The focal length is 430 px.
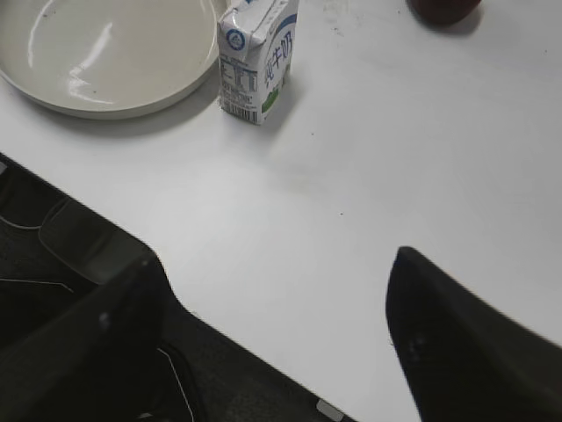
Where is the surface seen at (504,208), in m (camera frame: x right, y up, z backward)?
(0.190, -0.012, -0.371)

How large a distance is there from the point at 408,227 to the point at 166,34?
28.2cm

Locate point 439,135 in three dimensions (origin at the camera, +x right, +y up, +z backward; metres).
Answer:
(0.142, 0.053, -0.392)

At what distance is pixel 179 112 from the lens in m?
0.38

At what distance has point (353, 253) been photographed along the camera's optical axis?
34.6 centimetres

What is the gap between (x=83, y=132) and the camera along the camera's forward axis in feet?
1.20

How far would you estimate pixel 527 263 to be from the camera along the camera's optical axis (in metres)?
0.35

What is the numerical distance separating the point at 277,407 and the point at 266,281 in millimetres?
755

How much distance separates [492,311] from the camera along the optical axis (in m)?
0.09

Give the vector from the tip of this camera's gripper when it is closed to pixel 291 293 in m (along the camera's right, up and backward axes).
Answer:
(0.008, -0.050, -0.209)

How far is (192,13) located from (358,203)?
0.791ft

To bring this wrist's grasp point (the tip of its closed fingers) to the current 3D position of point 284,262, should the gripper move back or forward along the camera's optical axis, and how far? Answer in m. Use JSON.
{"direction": "forward", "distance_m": 0.217}

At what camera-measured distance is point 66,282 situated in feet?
3.38

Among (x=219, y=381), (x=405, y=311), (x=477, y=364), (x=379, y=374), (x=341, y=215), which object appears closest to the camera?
(x=477, y=364)

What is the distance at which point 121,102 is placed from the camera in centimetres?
37.7

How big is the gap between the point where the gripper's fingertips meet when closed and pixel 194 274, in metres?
0.22

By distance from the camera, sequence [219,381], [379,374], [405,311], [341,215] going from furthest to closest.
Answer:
1. [219,381]
2. [341,215]
3. [379,374]
4. [405,311]

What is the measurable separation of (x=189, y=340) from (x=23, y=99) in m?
0.76

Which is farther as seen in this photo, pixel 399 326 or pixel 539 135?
pixel 539 135

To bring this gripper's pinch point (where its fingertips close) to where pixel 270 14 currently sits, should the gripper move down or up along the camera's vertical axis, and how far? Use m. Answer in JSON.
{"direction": "up", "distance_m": 0.149}

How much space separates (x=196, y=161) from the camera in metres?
0.36

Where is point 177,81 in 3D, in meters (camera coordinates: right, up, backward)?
(-0.094, 0.102, -0.388)

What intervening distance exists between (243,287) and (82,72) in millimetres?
238

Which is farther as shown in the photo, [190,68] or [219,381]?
[219,381]

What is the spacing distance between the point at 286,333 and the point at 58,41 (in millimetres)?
323

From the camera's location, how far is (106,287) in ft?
0.32

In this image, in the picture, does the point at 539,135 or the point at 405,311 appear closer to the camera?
the point at 405,311
